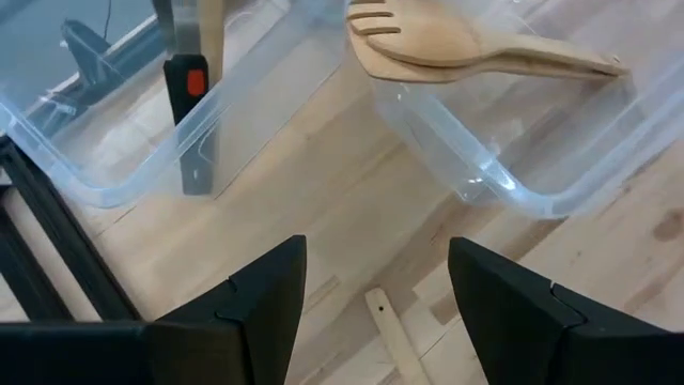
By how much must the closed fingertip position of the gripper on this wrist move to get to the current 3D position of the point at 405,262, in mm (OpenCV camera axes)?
(48, 45, 221)

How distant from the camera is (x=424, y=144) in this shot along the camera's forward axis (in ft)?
1.144

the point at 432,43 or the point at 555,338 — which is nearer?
the point at 555,338

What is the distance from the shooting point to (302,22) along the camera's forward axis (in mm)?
373

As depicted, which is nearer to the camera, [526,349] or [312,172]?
[526,349]

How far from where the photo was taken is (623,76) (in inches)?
13.83

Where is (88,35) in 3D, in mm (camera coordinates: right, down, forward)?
(-278, -173, 371)

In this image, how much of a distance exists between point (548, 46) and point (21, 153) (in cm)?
50.3

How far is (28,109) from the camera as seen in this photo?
36.4 cm

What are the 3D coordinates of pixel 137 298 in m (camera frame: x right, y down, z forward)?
(-0.201, 0.100, 0.334)

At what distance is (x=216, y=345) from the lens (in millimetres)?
49

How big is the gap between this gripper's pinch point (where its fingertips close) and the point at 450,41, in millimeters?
155

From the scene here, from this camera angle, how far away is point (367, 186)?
0.344 m

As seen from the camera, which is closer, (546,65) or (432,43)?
(432,43)

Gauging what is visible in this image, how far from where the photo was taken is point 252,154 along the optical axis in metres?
0.354

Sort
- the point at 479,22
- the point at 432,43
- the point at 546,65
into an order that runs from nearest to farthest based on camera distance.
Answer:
1. the point at 432,43
2. the point at 479,22
3. the point at 546,65

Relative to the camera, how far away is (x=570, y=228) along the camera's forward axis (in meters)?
0.330

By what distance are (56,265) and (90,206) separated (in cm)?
6.3

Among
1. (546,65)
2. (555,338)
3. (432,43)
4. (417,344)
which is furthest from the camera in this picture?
(417,344)

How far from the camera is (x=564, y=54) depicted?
0.888 feet

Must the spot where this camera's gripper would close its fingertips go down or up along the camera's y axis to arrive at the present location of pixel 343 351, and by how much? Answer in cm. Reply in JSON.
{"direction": "down", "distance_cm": 12.5}

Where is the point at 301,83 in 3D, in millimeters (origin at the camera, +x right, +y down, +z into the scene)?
(-44, -117, 363)

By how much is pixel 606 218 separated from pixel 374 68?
29.2 cm

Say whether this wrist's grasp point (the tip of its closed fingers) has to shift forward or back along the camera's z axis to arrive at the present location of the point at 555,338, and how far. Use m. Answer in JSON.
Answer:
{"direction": "back", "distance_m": 0.052}

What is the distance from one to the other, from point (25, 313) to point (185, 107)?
0.257 meters

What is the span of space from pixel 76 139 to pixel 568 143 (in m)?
0.503

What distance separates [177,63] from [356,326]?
0.272 m
